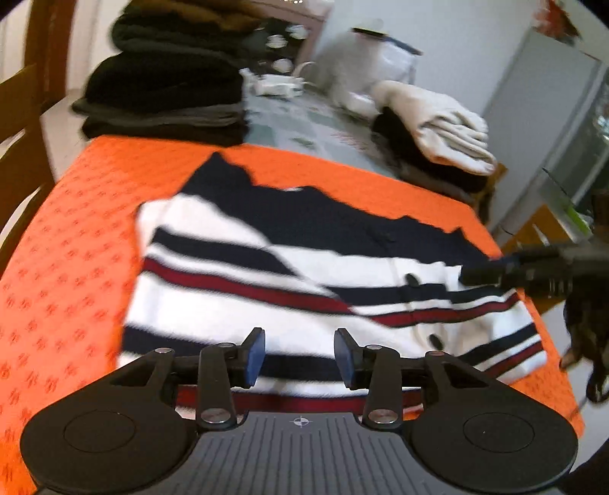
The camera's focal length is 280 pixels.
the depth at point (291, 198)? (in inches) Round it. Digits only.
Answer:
12
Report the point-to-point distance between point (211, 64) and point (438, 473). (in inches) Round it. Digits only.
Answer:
17
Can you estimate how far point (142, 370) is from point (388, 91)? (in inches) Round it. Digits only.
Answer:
27
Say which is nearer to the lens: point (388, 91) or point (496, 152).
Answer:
point (388, 91)
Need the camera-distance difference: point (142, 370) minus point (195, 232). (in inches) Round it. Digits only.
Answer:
-5
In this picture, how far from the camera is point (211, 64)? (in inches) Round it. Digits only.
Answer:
12
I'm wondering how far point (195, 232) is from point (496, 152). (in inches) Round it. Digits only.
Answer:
61
